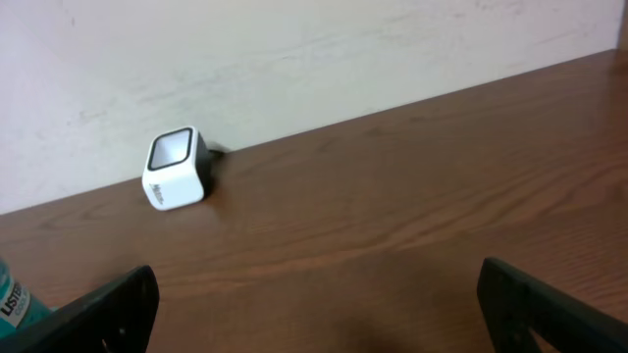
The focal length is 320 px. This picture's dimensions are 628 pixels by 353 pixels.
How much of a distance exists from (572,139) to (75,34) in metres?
0.73

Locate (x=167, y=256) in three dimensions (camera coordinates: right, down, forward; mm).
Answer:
(-182, 103, 401)

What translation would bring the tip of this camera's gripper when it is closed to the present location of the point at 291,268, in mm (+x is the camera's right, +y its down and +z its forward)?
(-19, 61, 232)

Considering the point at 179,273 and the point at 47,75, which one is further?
the point at 47,75

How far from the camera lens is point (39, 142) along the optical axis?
603 mm

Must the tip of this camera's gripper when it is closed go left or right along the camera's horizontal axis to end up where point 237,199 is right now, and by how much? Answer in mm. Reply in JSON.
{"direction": "left", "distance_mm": 108}

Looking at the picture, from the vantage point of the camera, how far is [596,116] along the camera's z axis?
40.6cm

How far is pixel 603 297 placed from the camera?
0.728ft

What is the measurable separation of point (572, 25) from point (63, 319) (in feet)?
2.44

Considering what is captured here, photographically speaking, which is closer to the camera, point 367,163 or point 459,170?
point 459,170

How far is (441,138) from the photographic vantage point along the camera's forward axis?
0.46 meters

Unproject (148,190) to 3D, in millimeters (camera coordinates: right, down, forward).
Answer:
(-244, 24, 476)

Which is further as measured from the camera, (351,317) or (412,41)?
(412,41)

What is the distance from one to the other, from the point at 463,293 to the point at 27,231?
71.0 centimetres

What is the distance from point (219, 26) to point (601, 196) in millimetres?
543

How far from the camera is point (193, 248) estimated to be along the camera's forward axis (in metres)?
0.40

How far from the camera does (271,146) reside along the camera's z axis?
1.950 ft

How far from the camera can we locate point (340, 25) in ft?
1.71

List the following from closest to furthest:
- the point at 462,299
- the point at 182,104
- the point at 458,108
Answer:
the point at 462,299
the point at 458,108
the point at 182,104

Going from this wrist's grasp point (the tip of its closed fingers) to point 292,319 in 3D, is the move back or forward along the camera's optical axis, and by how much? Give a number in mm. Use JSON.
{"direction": "forward", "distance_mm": 181}

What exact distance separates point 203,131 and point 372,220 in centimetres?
39.4

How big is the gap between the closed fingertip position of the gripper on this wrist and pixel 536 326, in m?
0.06

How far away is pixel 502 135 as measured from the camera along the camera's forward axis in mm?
423

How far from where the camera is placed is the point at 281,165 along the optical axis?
0.52 metres

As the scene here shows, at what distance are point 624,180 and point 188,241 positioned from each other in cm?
48.1

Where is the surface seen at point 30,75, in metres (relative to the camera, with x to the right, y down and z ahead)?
(-0.481, -0.172, 0.542)

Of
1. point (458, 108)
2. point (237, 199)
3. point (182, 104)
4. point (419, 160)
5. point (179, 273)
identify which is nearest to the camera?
point (179, 273)
